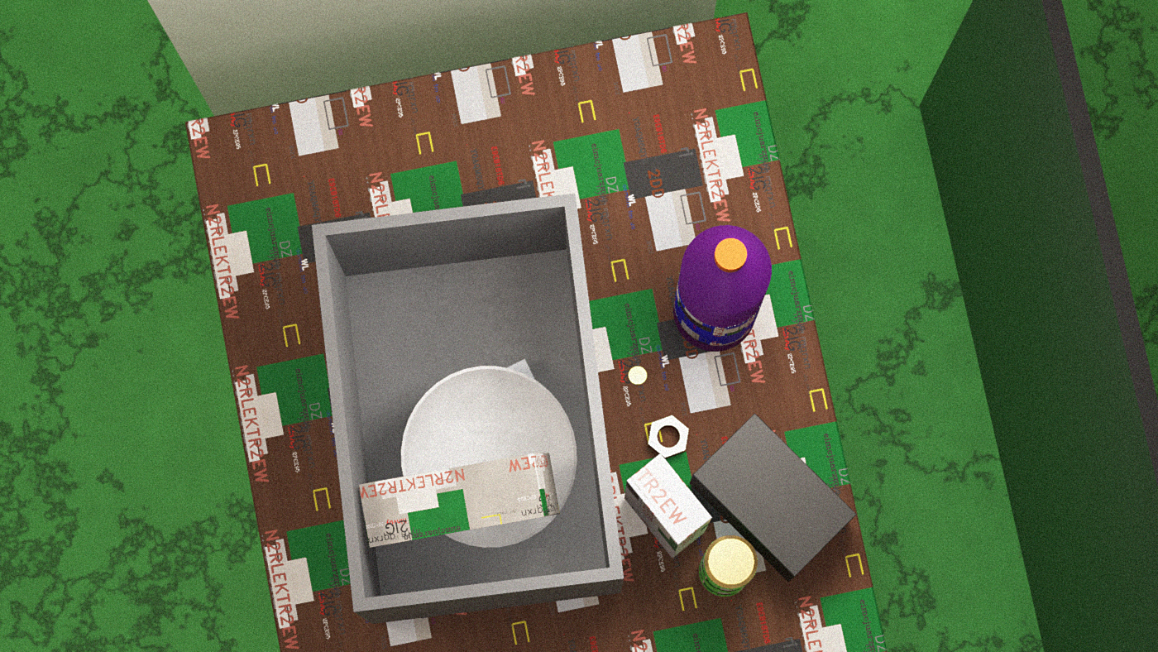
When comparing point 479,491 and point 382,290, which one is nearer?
point 479,491

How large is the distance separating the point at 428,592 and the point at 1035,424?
0.941 metres

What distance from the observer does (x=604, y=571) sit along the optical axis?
2.471 metres

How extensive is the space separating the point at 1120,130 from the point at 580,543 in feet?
3.769

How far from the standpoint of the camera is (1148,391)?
8.418 feet

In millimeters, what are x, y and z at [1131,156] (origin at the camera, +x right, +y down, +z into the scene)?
(736, -225, 3437)

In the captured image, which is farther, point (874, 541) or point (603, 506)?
point (874, 541)

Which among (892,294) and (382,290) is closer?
(382,290)

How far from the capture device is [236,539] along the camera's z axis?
3.356 m

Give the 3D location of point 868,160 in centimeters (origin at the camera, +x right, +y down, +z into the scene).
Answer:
(38.5, -22.0, 343.7)

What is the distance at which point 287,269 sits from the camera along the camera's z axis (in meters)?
2.745

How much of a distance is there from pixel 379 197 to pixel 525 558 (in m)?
0.416

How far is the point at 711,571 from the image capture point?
2.557 metres

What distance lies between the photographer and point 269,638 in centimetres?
333.4

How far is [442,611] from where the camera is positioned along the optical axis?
263.0cm

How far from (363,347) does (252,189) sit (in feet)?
0.689

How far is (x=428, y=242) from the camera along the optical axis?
2622 millimetres
